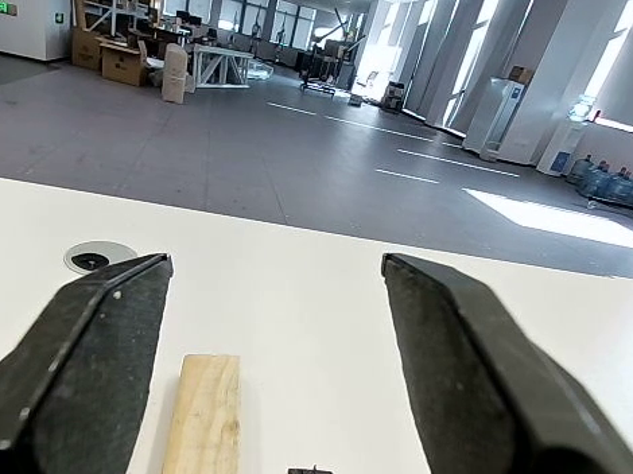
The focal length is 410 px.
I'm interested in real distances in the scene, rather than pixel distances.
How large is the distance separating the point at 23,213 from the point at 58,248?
0.240 ft

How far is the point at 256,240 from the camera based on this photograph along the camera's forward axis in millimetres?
445

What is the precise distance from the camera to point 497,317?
0.069 meters

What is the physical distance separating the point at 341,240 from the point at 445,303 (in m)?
0.429

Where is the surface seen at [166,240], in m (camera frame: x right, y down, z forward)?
(-0.149, 0.003, 0.394)

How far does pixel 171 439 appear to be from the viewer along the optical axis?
19.2 centimetres

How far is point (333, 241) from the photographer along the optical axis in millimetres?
492

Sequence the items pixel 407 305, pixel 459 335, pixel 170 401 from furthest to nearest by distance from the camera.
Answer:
pixel 170 401 > pixel 407 305 > pixel 459 335

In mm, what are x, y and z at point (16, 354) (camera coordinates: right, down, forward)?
(-44, 17, 56)

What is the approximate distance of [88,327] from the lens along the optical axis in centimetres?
6.1

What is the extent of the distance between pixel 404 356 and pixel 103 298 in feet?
0.204

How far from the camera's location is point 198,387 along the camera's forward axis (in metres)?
0.222

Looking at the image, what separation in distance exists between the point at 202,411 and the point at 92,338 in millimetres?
166

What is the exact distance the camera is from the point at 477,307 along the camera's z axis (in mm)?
71

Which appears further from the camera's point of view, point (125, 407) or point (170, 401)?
point (170, 401)

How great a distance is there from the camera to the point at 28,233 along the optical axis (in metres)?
0.341

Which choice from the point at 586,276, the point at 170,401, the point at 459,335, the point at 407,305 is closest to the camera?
the point at 459,335

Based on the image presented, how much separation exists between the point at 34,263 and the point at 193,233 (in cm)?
14.9

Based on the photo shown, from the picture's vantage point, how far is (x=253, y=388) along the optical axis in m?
0.262

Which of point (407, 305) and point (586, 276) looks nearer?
point (407, 305)

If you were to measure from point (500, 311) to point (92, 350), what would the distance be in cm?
6.6

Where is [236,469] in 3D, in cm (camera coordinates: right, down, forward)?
(-3.7, 10.8, 18.8)
